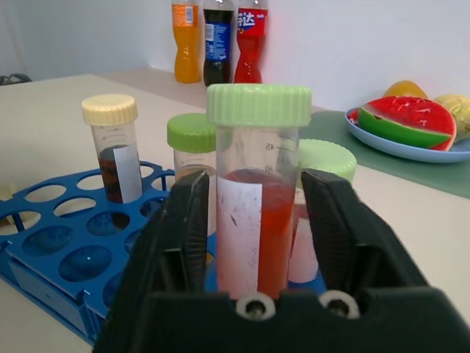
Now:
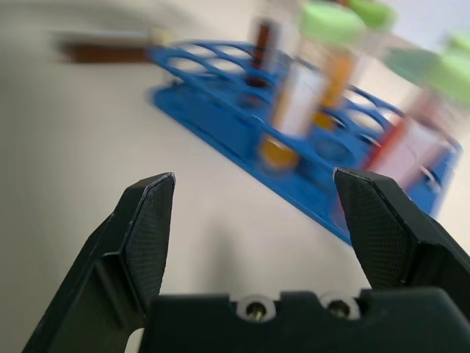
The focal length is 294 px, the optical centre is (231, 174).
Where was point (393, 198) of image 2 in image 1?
on the gripper
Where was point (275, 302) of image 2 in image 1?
on the gripper
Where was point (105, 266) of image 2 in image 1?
on the gripper
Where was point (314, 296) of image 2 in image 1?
on the gripper
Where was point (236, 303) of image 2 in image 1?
on the gripper
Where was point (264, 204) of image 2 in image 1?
out of view
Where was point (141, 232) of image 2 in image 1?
on the gripper
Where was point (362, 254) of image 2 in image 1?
on the gripper
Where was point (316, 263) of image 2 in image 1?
out of view
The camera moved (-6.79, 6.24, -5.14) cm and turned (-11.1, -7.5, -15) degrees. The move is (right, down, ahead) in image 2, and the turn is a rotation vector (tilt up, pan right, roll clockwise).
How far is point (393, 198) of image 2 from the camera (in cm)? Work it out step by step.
Same point in image 1: it moves with the camera, so can't triangulate
Depth ≈ 7.3 cm
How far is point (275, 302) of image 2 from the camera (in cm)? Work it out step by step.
Same point in image 1: it moves with the camera, so can't triangulate
Depth ≈ 5.4 cm
